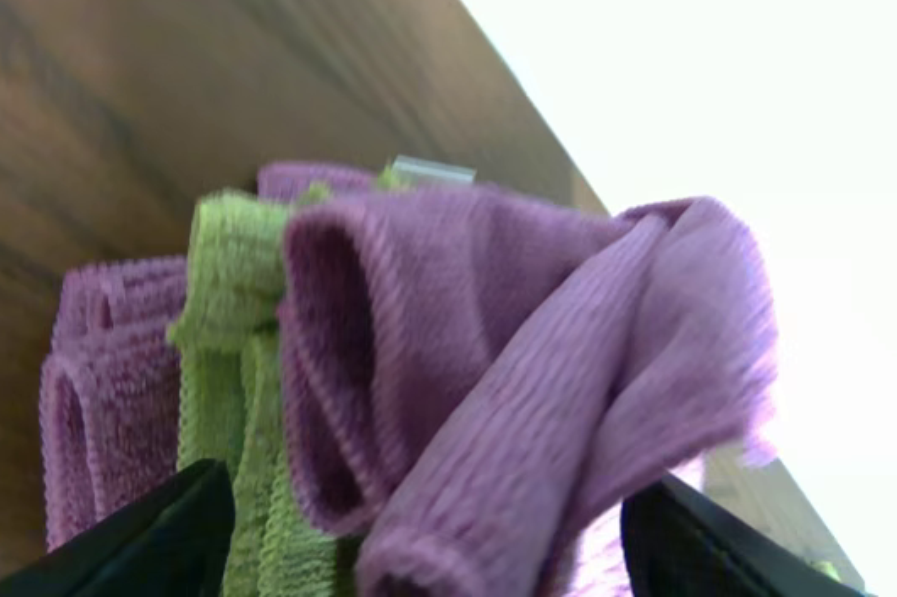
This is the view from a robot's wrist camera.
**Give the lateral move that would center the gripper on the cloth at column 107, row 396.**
left: 5.8 cm

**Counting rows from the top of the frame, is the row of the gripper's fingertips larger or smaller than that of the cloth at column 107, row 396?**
larger

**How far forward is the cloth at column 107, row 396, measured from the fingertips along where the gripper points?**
about 1.3 cm

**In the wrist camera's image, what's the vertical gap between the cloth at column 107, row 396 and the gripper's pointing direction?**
up: 1.0 cm

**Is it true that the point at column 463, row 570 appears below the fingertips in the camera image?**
yes

